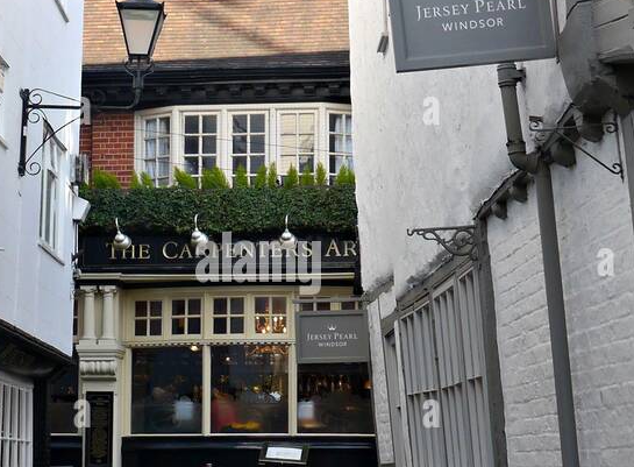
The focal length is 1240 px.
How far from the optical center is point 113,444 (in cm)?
1959

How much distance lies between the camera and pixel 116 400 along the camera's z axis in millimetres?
19839

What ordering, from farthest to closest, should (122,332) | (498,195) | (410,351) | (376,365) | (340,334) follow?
(122,332) > (340,334) > (376,365) > (410,351) > (498,195)

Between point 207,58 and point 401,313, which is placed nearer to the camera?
point 401,313

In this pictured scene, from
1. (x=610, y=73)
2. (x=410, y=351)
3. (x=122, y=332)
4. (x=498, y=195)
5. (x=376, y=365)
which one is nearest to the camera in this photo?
(x=610, y=73)

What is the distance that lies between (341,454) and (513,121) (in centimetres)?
1327

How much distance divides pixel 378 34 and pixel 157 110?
30.6 ft

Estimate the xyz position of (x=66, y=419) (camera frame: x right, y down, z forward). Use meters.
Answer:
(-4.12, 3.07, 20.09)

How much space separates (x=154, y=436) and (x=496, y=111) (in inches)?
523

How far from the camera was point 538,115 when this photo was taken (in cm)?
654

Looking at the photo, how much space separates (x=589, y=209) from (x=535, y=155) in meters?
0.70

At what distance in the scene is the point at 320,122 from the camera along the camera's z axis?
68.8 ft

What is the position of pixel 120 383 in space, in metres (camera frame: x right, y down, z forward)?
(-3.21, 2.45, 19.94)

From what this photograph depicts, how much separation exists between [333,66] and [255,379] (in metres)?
5.32

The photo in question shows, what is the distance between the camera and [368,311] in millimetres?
13609

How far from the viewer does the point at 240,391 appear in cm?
1994

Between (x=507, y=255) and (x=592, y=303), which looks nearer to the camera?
(x=592, y=303)

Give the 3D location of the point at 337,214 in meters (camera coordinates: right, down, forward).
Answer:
(0.33, -0.29, 19.68)

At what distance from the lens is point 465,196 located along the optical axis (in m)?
8.45

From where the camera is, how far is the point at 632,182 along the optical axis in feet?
17.1

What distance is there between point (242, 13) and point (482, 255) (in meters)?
15.5

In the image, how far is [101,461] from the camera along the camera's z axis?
1954 cm
